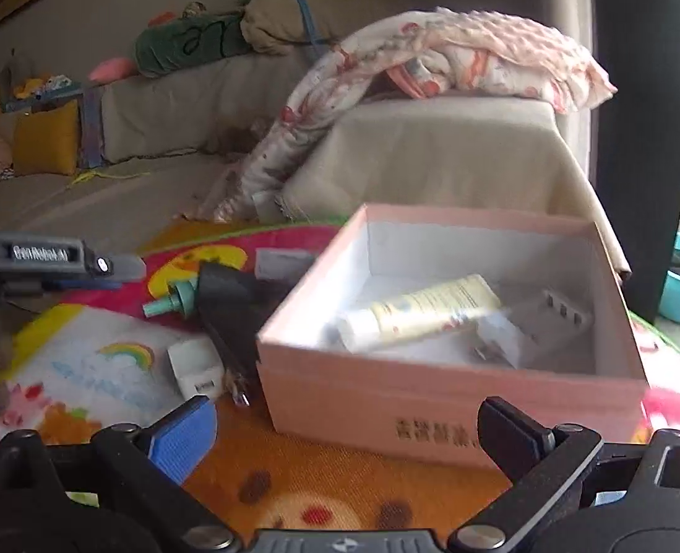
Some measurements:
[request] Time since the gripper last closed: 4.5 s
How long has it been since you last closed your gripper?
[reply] 4.5 seconds
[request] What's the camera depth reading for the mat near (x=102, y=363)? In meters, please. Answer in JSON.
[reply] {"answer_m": 0.325}
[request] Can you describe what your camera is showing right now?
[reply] An open box with a tube and a white item inside sits on a colourful cartoon-patterned surface, with my gripper jaws in front and a beige sofa behind.
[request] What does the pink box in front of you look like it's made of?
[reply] Cardboard
